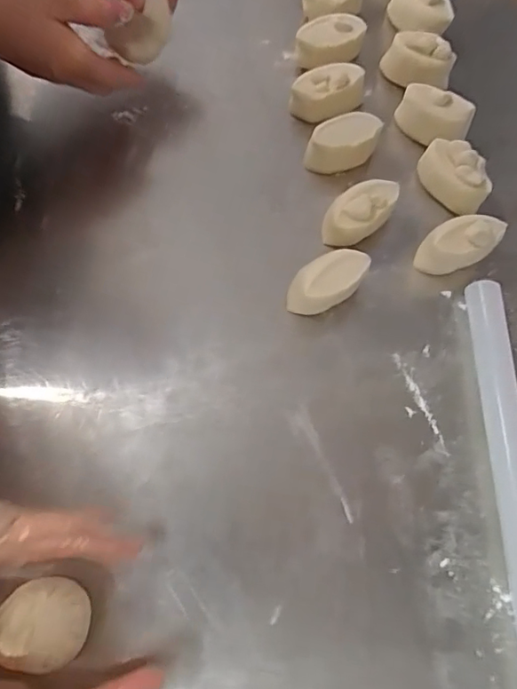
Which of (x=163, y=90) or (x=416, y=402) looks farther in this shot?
(x=163, y=90)

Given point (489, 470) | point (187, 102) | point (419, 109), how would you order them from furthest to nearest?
point (187, 102) > point (419, 109) > point (489, 470)

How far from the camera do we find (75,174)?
498 mm

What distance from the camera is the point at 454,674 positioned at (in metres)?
0.336

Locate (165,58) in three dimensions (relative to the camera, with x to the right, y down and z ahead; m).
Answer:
(-0.094, -0.291, 0.535)

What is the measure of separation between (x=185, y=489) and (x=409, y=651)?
0.593ft

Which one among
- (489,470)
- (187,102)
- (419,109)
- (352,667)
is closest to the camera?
(352,667)

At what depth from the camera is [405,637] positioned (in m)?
0.342

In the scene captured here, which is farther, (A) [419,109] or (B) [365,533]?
(A) [419,109]

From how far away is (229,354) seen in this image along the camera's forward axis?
0.411 metres

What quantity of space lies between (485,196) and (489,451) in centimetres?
21.2

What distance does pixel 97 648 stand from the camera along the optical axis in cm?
32.9

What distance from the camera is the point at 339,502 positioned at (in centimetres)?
37.0

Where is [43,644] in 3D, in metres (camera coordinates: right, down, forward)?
(-0.122, 0.170, 0.299)

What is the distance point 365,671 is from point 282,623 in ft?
0.192

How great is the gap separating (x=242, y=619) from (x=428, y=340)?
24.3cm

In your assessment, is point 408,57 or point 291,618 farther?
point 408,57

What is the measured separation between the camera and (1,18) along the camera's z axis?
1.161 ft

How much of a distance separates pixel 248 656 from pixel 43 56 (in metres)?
0.434

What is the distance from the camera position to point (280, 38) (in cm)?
52.0

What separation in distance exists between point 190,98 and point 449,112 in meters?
0.245

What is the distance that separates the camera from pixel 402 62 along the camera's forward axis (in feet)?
1.638

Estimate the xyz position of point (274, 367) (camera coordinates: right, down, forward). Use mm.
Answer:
(13, 18, 409)
